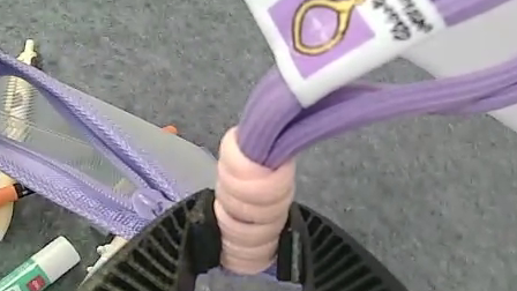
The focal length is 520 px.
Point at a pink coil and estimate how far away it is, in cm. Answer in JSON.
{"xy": [249, 187], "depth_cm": 9.6}
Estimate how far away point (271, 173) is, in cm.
9.7
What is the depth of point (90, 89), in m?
0.395
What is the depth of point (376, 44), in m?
0.080
